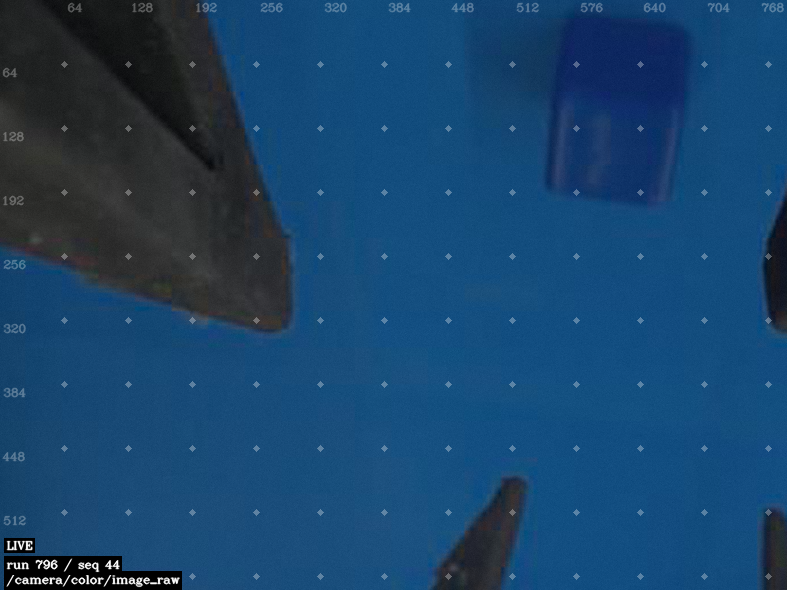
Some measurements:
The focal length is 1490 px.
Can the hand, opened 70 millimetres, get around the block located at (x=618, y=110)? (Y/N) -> Y.
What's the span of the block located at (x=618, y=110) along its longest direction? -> Roughly 54 millimetres.
